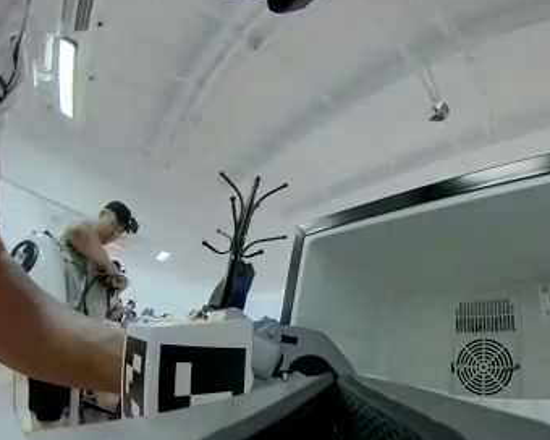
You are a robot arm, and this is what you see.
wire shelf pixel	No wire shelf in this image
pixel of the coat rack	(243, 224)
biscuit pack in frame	No
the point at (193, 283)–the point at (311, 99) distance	540 centimetres
